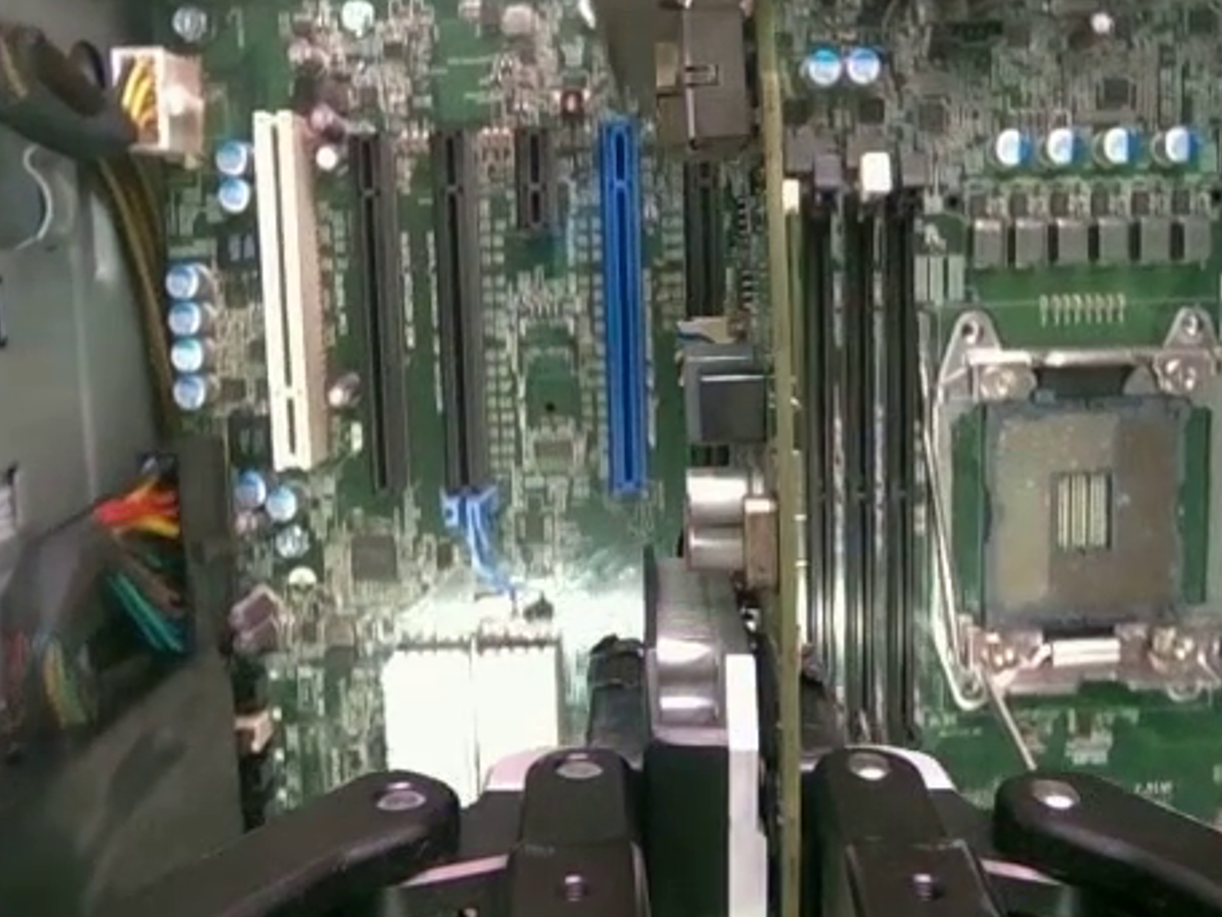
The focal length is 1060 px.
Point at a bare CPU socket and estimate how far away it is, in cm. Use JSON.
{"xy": [1092, 508], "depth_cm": 26.9}
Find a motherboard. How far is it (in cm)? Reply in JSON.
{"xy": [1081, 103], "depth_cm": 26.0}
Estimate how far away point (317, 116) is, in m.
0.252
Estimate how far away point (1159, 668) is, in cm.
26.8
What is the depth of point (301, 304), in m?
0.252
